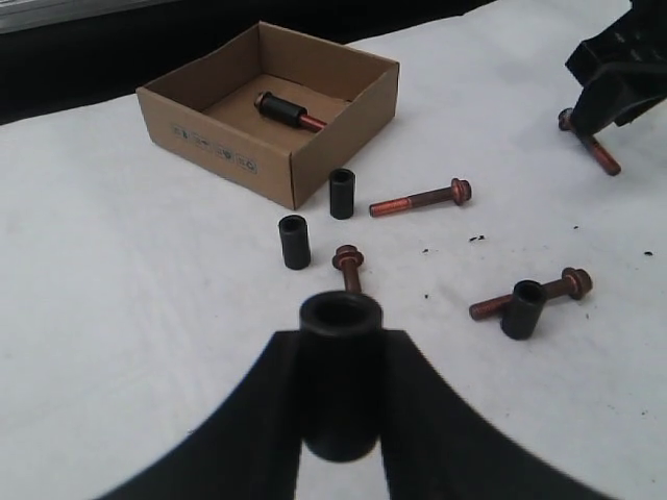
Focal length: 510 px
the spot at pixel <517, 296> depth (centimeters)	27.9
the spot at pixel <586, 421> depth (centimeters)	26.0
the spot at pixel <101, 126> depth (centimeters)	44.9
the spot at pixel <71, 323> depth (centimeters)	30.4
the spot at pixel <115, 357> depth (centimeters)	28.8
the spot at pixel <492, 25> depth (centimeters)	58.4
